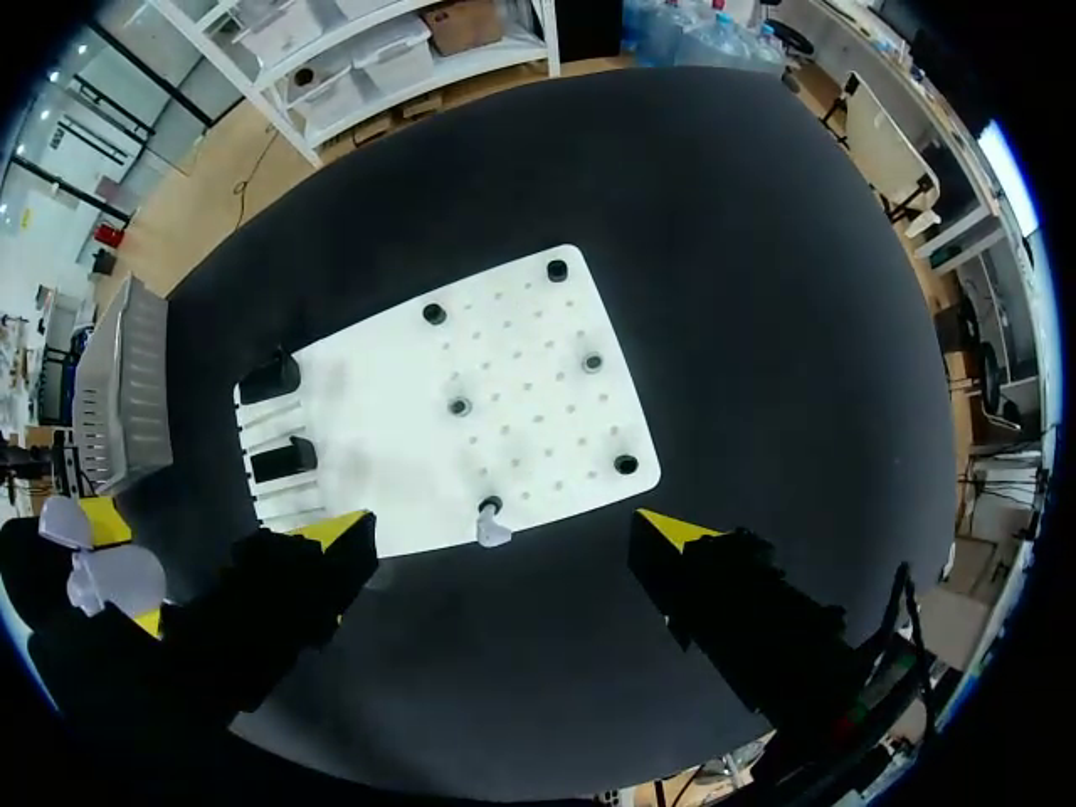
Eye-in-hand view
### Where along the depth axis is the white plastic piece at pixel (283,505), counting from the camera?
21.9 cm.

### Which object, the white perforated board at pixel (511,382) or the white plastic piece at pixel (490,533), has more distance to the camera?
The white perforated board.

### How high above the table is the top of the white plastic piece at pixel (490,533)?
4.0 cm.

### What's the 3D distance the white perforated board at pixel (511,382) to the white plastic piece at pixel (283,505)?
19.8 cm.

